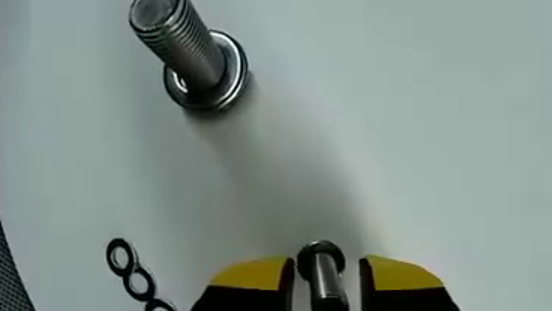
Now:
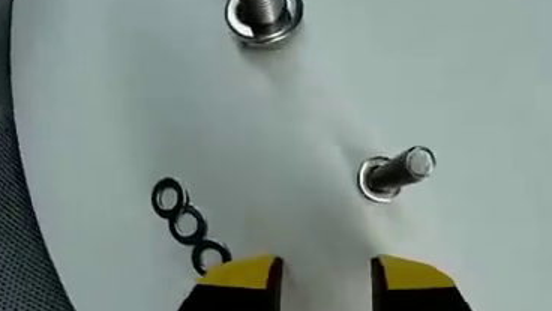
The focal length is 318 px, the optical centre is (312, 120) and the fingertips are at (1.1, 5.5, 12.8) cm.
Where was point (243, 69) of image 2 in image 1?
[189, 134]
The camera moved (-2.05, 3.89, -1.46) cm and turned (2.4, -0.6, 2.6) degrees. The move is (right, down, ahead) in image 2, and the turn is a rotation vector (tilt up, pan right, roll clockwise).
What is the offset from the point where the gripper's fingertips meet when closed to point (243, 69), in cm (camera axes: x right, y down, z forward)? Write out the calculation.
Same point in image 1: (189, 134)
Lens distortion: small
Without the rotation = (189, 134) rotated by (-2.4, 0.6, -2.6) degrees = (194, 153)
Disparity in y = 153 - 69 = 84 px
Pixels from centre = 153 - 120 = 33 px
Depth = (focal length × move down - pixels from centre × move ahead) / disparity = (318 × 3.89 - 33 × (-1.46)) / 84 = (1237.02 - (-48.18)) / 84 = 1285.2 / 84 = 15.3 cm
Right of the camera = (x - centre x) × depth / focal length = (243 - 312) × 15.3 / 318 = -3.3 cm
Down from the camera = (y - centre y) × depth / focal length = (69 - 120) × 15.3 / 318 = -2.5 cm
From the fingertips = (right, down, depth) - fingertips = (-3.3, -2.5, 15.3) - (1.1, 5.5, 12.8) = (-4.4, -8.0, 2.5) cm
Between the fingers? no
